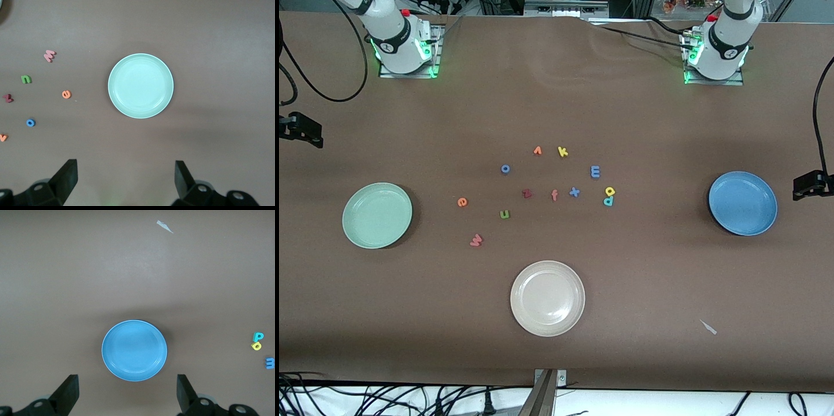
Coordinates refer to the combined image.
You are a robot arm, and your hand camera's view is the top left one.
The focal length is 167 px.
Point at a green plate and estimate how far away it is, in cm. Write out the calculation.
Position in the image: (140, 85)
Edges: (108, 86), (174, 86)
Apparent span = 174 - 108 = 66 px
Real span ≈ 19.9 cm
Depth = focal length × real span / apparent span = 167 × 19.9 / 66 = 50.4 cm
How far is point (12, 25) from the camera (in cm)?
48.6
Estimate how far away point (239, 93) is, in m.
0.533
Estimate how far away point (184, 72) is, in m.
0.518
